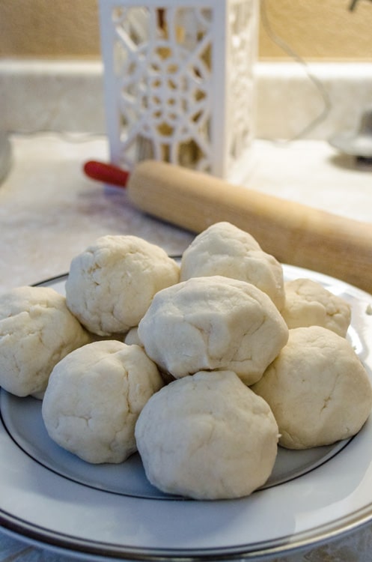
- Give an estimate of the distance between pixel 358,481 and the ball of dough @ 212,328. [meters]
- Roughly 0.087 m
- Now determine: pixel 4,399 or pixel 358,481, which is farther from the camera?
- Pixel 4,399
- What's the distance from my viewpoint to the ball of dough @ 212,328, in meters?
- Roughly 0.396 m
